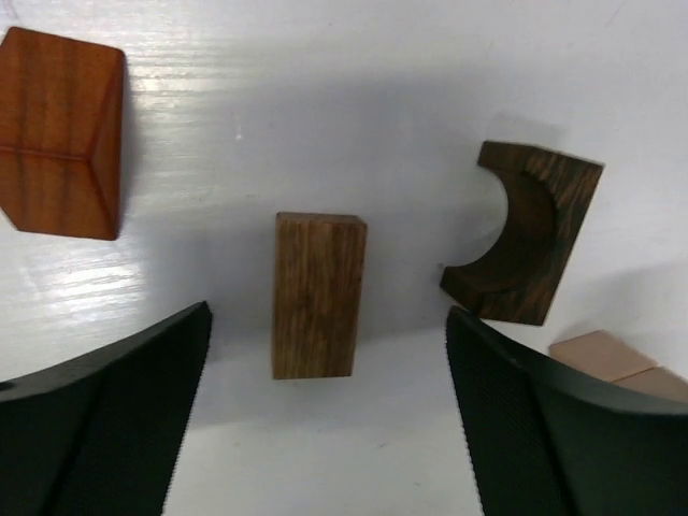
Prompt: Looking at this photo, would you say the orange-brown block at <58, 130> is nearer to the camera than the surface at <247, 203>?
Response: yep

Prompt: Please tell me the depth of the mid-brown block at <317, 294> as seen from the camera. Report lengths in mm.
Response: ~145 millimeters

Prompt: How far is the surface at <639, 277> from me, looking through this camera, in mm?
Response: ~192 millimeters

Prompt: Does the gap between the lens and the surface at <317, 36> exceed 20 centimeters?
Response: nope

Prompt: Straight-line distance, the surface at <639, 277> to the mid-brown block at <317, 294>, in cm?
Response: ~15.3 centimeters

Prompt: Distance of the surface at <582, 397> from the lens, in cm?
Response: ~7.0 centimeters

